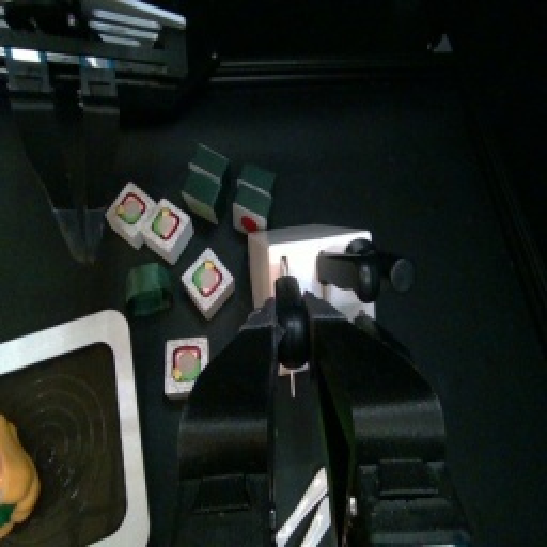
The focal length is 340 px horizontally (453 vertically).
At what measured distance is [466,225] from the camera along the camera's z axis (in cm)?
39.4

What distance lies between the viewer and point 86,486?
24.9 cm

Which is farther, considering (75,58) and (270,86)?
(270,86)

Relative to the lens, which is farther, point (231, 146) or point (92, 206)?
point (231, 146)

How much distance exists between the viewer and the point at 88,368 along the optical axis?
0.276 m

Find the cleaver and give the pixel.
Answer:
(340, 272)

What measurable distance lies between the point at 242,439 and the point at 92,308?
0.971 ft

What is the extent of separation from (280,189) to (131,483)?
260mm

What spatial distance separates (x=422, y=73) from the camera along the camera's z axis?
0.467 meters

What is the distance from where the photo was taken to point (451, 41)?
48.1 centimetres

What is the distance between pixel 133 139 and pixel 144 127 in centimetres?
1.8

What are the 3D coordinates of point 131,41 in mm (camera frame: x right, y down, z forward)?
(-86, -104, 200)

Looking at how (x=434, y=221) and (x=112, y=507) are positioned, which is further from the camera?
(x=434, y=221)

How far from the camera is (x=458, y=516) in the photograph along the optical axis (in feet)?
0.216

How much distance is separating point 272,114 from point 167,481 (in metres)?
0.326

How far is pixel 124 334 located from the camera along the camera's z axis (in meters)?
0.286

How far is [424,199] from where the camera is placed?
400 millimetres

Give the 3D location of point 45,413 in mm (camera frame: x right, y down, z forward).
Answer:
(-181, 84, 263)
